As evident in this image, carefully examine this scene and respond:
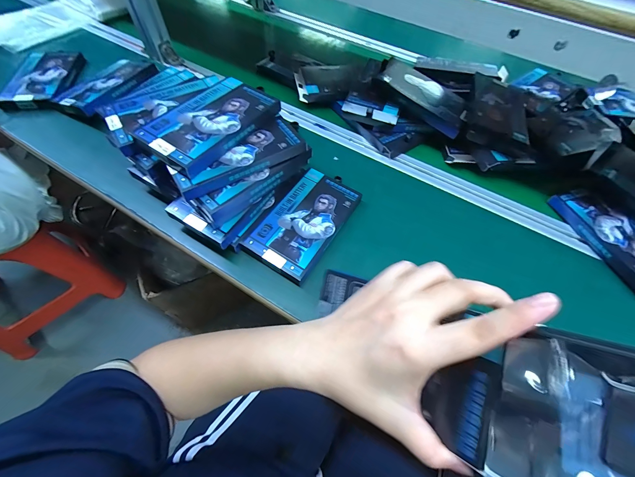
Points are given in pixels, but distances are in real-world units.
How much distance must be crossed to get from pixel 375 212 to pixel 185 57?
0.53 m

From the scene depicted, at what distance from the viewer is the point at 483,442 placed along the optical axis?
0.17 metres

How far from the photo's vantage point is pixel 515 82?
541 millimetres

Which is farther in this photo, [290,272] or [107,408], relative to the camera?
[290,272]

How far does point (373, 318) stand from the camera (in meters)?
0.19

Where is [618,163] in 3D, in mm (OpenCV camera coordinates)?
(455, -114, 412)

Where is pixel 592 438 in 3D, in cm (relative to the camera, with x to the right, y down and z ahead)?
(14.7, 10.7, 14.5)

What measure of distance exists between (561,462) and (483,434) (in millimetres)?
36

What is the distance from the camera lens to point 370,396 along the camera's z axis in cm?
17.8

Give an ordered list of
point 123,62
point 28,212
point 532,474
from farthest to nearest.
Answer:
point 28,212 > point 123,62 > point 532,474

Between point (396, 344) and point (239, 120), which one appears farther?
point (239, 120)

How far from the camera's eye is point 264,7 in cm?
71.2

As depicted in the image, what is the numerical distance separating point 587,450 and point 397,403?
0.320 ft

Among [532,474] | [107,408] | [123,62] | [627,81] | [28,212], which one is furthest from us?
[28,212]

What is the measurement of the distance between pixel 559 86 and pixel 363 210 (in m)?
0.50

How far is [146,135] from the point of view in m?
0.31

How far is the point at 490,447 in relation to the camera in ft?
0.53

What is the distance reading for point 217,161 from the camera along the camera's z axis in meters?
0.32

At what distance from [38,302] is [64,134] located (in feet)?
2.80

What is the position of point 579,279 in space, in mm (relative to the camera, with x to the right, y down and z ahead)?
(345, 54, 358)

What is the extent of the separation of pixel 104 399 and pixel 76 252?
113.7 centimetres

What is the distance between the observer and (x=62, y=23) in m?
0.62

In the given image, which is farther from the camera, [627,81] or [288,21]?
[288,21]
